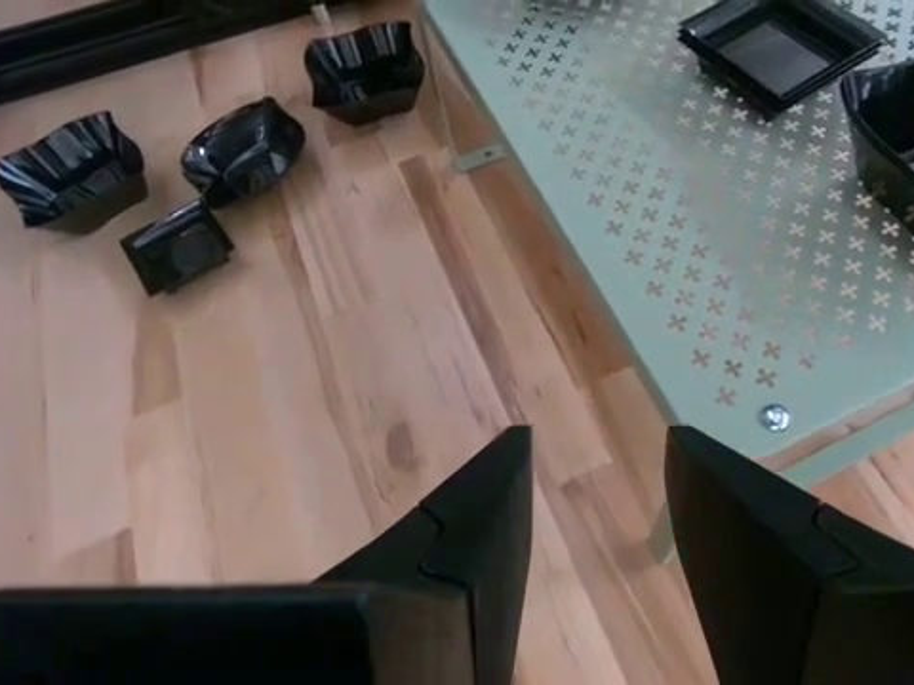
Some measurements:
In the direction the fingers point, how far is the square plate near (775,46) ahead of the jaws? Tell me briefly. Something like 19.6 centimetres.
Which horizontal and vertical shift centers the end effector on the square plate near (775,46)? Reply in plain English. 8.7 centimetres to the right and 8.3 centimetres up to line up with the square plate near (775,46).
